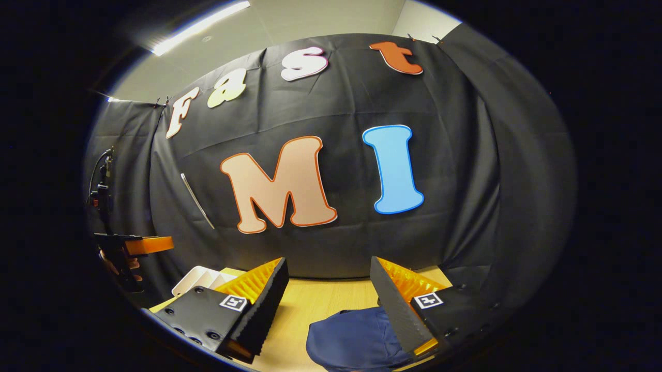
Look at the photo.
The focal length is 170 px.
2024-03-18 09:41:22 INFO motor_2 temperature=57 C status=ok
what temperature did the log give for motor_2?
the log gave 57 c for motor_2.
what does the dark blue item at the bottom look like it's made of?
some kind of fabric
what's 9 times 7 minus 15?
it's 48
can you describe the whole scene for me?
it's a fisheye view from a gripper, with its two black and yellow jaws over a light wood-look surface that has a dark blue fabric item on it. behind that, a black curtain is decorated with big colourful cut-out letters. there's some black and orange equipment off to the left and a bright light up on the ceiling.
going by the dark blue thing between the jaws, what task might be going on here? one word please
folding
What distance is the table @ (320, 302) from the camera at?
46.0 cm.
